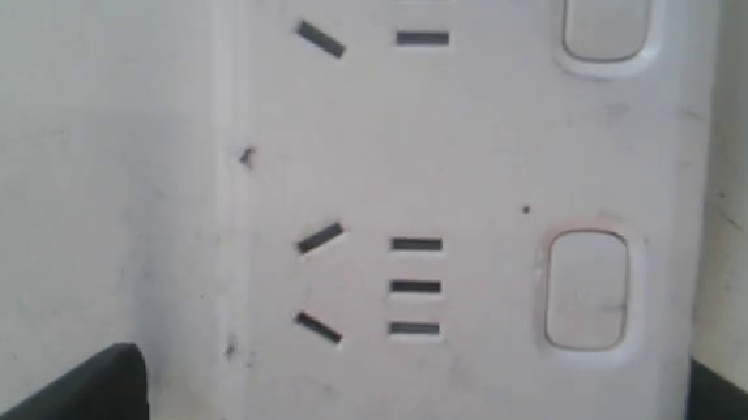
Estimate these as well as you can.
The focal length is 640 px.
left or right from the jaws to the switch @ (588, 260) = right
TCP aim correction toward the power strip @ (462, 118) = right: 0.9 centimeters, up: 5.4 centimeters
